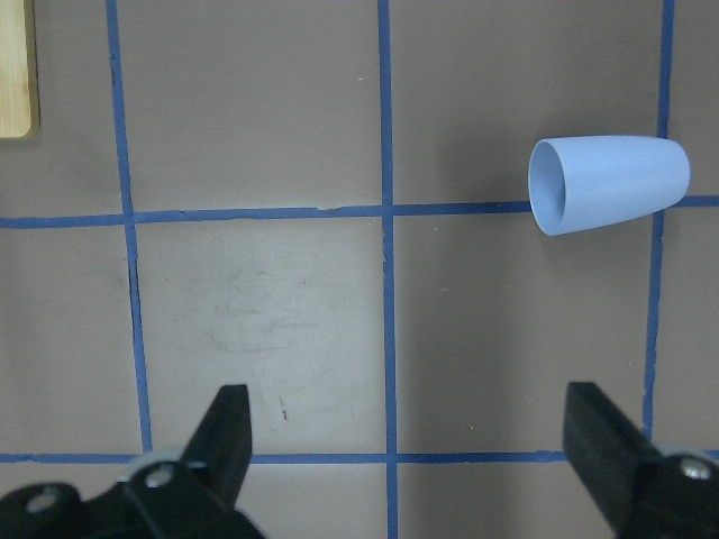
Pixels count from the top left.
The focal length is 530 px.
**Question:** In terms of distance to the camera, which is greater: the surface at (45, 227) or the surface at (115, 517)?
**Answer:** the surface at (45, 227)

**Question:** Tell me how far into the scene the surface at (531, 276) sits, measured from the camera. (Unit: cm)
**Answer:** ~47.4 cm

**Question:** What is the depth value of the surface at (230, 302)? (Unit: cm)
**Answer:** ~48.9 cm

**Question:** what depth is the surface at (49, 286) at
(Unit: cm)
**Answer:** ~49.4 cm

